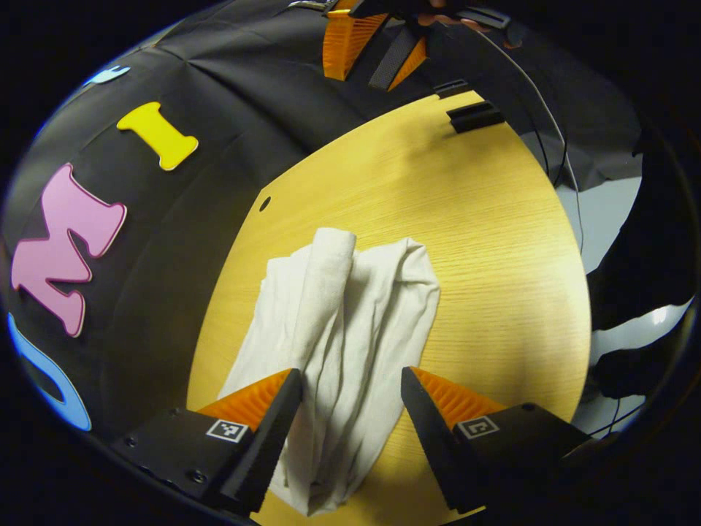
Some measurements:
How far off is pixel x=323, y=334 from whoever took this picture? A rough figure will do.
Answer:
Somewhere near 6 inches.
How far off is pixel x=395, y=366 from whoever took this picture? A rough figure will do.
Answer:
Somewhere near 6 inches.
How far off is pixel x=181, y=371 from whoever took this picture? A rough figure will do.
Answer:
Somewhere near 17 inches.
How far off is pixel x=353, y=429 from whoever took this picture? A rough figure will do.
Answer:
Somewhere near 5 inches.
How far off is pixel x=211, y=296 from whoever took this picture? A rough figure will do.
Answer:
Somewhere near 22 inches.
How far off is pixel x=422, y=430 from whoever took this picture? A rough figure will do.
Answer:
Somewhere near 3 inches.
